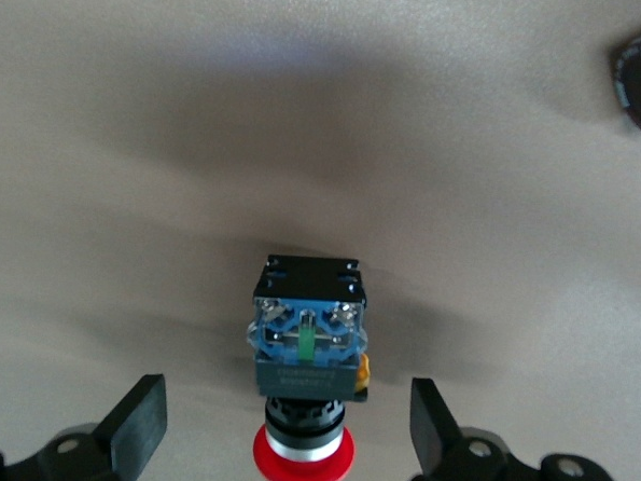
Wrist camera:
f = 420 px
1. I'd like the distance from the camera to the red button at (305,373). Give it in cm.
13 cm
2. Need to know how much deeper the surface at (302,452) is than the surface at (600,31). Give it in cm.
3 cm
3. What's the distance to the surface at (309,239) from the camera position in cm?
14 cm
4. What distance is there between the red button at (305,373) and the surface at (509,223) in cm?
8 cm
